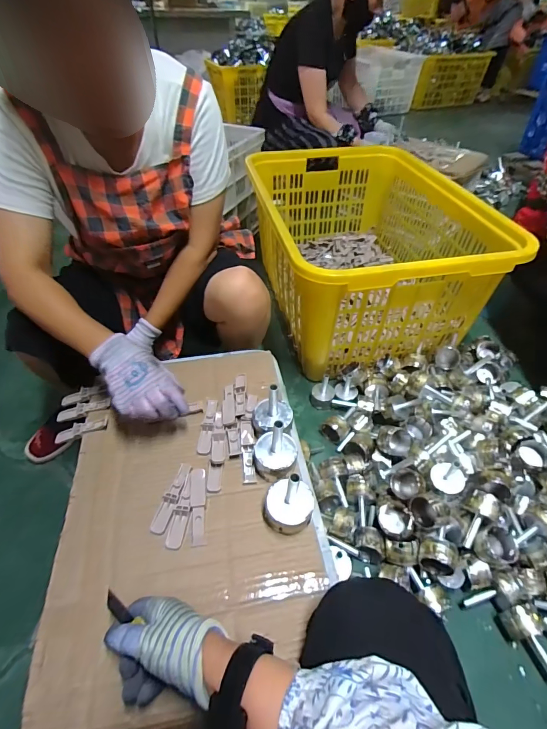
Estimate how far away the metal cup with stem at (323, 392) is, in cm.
97.9
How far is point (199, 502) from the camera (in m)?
0.491
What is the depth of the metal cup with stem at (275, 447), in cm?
51.0
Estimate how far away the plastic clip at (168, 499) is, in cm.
50.5
